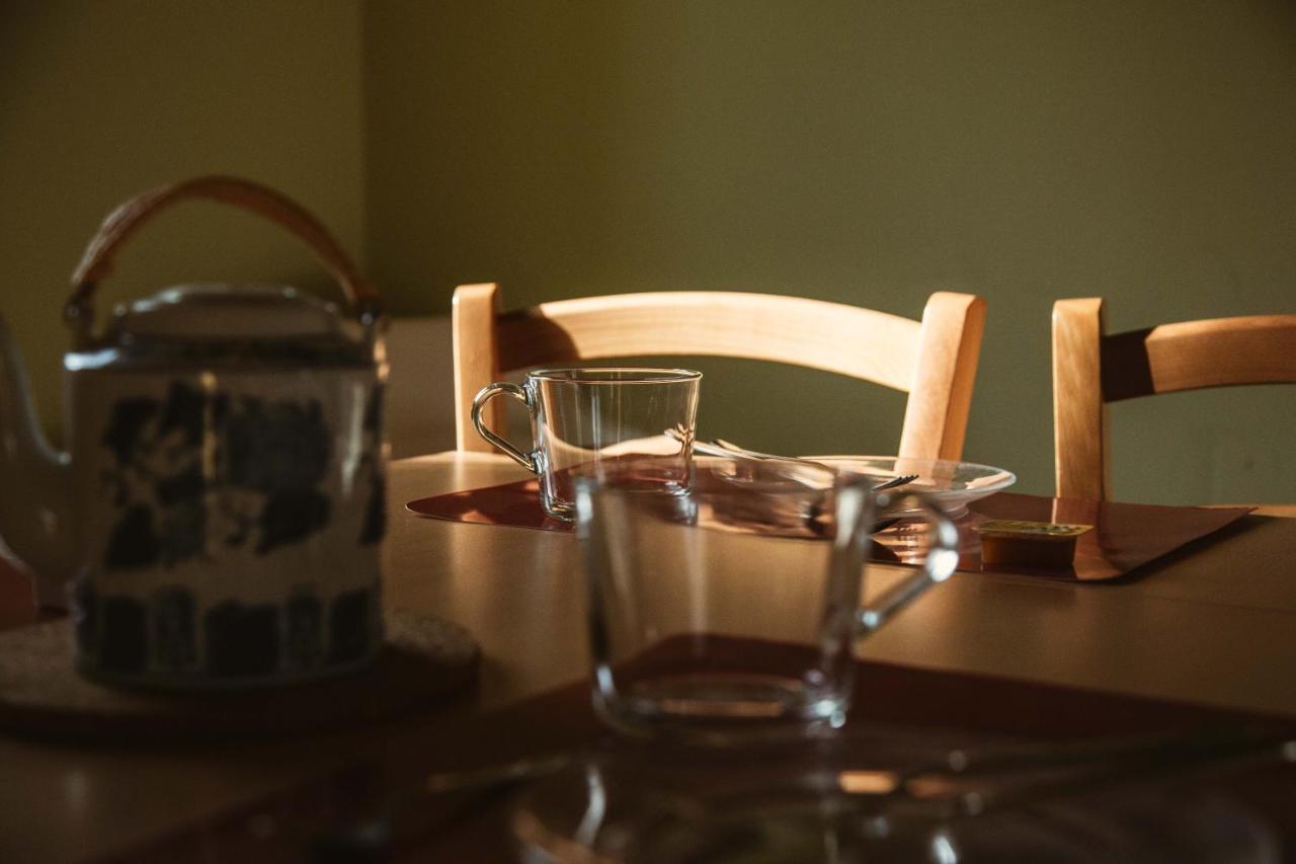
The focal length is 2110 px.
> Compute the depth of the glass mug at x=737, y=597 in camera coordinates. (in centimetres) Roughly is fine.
about 73 cm
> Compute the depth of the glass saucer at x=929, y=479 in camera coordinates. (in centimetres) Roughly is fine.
about 117 cm
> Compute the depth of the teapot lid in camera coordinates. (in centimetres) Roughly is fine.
about 73 cm
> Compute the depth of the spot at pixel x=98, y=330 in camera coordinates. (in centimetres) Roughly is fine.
about 75 cm
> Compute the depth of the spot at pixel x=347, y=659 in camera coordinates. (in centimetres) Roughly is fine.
about 75 cm
